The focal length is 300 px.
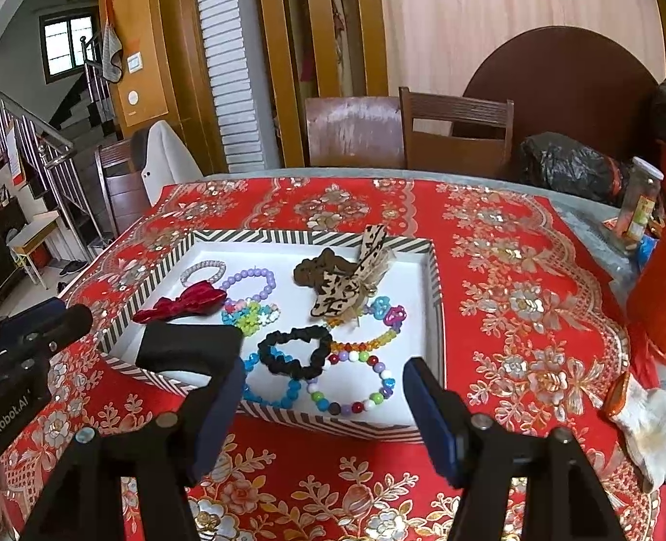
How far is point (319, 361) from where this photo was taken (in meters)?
0.248

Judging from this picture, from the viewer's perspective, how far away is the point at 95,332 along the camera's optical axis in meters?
0.299

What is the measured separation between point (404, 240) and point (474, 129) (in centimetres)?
86.3

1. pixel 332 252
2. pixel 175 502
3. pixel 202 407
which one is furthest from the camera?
pixel 332 252

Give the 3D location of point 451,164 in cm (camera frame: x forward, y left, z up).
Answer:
(88.1, -38.9, 34.7)

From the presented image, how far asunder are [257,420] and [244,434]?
0.017 meters

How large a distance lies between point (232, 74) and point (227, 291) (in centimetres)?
103.9

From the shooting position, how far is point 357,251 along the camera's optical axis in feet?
1.204

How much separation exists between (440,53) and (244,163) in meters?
0.936

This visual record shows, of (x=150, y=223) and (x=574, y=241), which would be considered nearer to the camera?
(x=574, y=241)

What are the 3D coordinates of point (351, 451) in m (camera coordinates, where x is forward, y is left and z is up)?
(0.194, -0.015, -0.134)

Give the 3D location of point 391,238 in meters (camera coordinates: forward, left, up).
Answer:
(0.345, -0.068, 0.038)

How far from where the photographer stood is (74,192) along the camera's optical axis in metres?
1.603

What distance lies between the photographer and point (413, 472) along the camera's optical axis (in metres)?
0.175

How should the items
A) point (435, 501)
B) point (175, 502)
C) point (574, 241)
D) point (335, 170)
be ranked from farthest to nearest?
point (335, 170), point (574, 241), point (435, 501), point (175, 502)

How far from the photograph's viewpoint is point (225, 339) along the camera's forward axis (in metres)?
0.255

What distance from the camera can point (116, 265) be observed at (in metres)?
0.424

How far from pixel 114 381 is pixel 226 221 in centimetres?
32.8

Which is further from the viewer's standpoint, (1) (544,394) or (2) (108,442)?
(1) (544,394)

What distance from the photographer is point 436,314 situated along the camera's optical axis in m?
0.265

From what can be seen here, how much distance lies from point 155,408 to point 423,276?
1.054 ft

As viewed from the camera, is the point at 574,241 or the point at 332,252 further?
the point at 574,241

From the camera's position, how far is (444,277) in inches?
13.42
